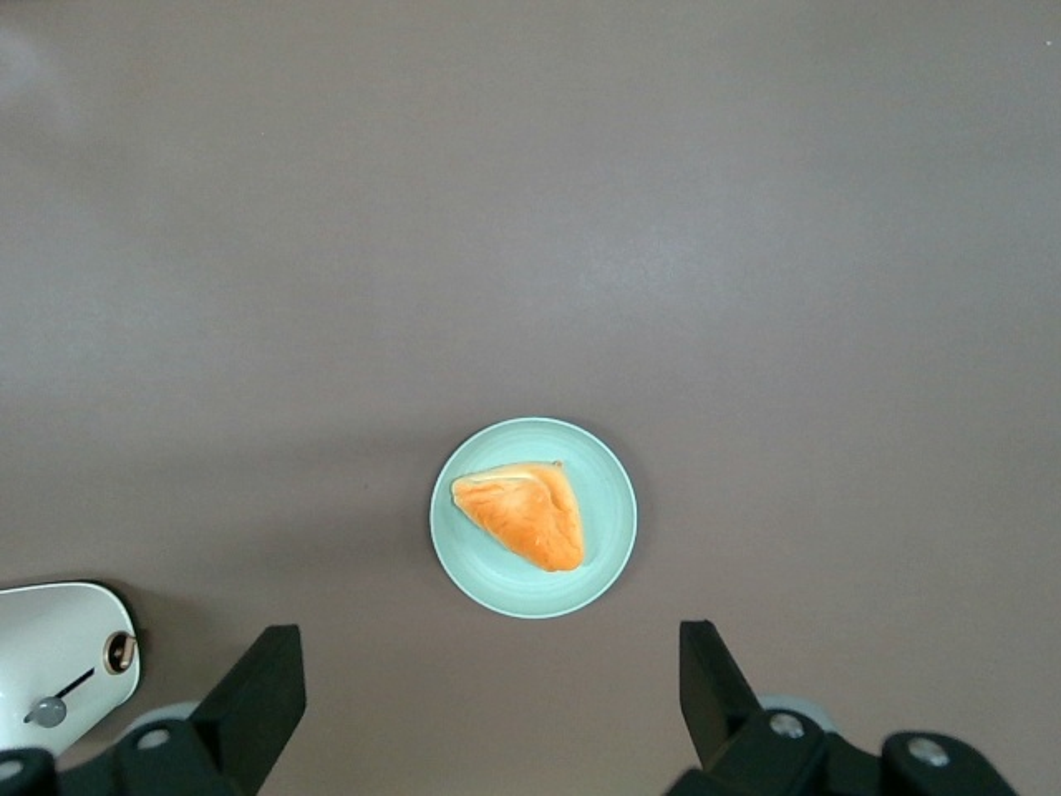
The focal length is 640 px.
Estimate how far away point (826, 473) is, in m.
0.64
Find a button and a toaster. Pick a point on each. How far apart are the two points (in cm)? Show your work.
Button: at (48, 712), depth ≈ 50.5 cm
Toaster: at (58, 649), depth ≈ 55.1 cm
Difference in the image plane ≈ 4.2 cm
Depth difference = 55.1 − 50.5 = 4.6 cm
Distance = √(difference in the image plane² + depth difference²) = √(4.2² + 4.6²) = 6.2 cm
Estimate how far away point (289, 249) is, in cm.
61.4
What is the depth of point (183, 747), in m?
0.09
